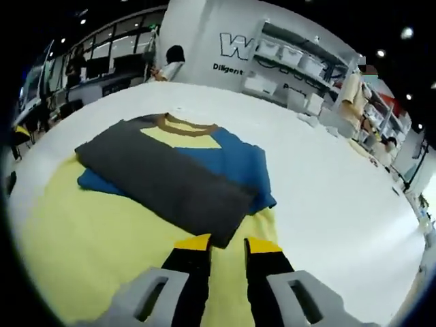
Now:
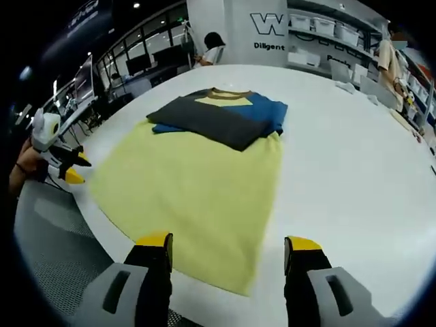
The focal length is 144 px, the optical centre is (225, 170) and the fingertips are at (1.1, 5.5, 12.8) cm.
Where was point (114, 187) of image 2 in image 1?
out of view
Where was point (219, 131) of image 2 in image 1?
[177, 205]
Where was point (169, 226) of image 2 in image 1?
out of view
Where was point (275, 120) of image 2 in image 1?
[264, 185]
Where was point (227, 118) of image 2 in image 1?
[187, 173]
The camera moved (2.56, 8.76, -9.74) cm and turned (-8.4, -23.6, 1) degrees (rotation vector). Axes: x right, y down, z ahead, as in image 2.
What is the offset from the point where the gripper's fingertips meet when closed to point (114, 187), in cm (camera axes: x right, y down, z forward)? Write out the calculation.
Same point in image 1: out of view, so can't triangulate
Estimated depth ≈ 20.1 cm
Right of the camera ≈ -19.8 cm
Down from the camera ≈ 3.0 cm
Offset = (right, down, depth) - fingertips = (-19.8, 3.0, 20.1) - (1.1, 5.5, 12.8) = (-20.9, -2.5, 7.3) cm
Between the fingers? no
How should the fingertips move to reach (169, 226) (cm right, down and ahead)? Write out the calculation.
Same point in image 1: out of view, so can't triangulate
Estimated depth ≈ 15.3 cm
Right of the camera ≈ -6.7 cm
Down from the camera ≈ 6.6 cm
Offset = (right, down, depth) - fingertips = (-6.7, 6.6, 15.3) - (1.1, 5.5, 12.8) = (-7.8, 1.1, 2.5) cm
Between the fingers? no
